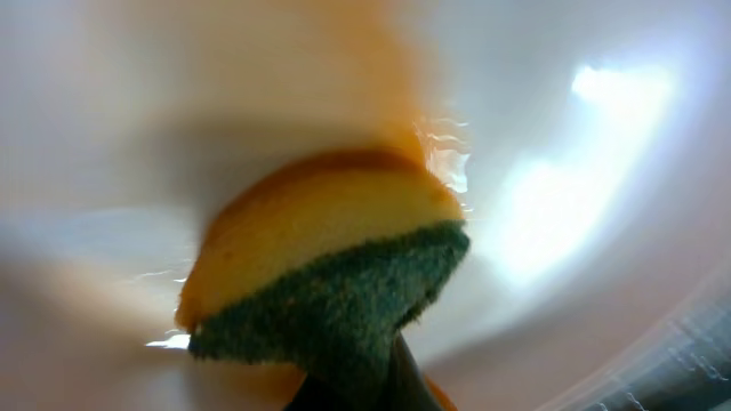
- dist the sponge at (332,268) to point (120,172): 0.04 m.
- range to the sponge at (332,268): 0.07 m.
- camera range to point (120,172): 0.07 m.
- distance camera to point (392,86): 0.07 m.
